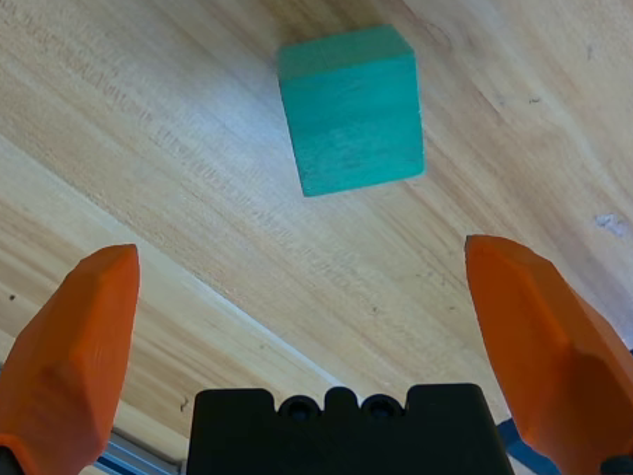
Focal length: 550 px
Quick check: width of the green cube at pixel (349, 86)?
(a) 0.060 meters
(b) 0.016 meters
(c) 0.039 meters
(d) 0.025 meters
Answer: (c) 0.039 meters
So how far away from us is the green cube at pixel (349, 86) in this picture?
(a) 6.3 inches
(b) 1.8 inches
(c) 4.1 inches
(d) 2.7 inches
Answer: (a) 6.3 inches
